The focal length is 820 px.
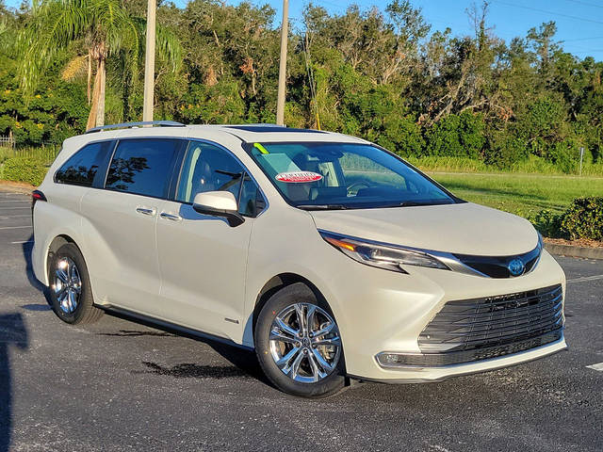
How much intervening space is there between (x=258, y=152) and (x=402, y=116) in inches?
2114

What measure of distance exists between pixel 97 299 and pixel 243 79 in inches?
2033

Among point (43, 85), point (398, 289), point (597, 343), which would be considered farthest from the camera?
point (43, 85)

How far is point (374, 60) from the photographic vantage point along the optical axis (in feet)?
197

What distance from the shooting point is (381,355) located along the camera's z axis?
4.83m

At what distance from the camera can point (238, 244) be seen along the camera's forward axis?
18.5 ft

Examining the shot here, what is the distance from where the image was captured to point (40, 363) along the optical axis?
6109 mm

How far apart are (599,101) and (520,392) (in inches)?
2402

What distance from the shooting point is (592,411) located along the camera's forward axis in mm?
5176

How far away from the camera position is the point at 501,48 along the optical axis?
5716 centimetres

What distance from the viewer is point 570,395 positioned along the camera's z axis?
548 cm

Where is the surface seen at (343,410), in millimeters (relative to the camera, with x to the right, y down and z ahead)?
(260, 1144, 5113)

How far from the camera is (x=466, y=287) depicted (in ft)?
15.8

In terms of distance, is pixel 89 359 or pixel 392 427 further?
pixel 89 359

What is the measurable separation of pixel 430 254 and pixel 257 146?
181cm

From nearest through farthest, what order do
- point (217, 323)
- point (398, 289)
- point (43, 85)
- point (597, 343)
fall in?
1. point (398, 289)
2. point (217, 323)
3. point (597, 343)
4. point (43, 85)

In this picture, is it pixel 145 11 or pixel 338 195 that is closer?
pixel 338 195

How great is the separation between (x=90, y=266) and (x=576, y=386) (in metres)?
4.01

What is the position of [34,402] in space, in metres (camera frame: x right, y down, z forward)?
(-1.68, 1.11, 5.18)

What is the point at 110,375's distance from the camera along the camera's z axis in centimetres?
585

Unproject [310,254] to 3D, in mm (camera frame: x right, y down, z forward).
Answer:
(56, 180, 5148)

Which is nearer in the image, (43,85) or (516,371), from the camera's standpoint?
(516,371)

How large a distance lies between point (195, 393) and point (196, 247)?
1.08 meters
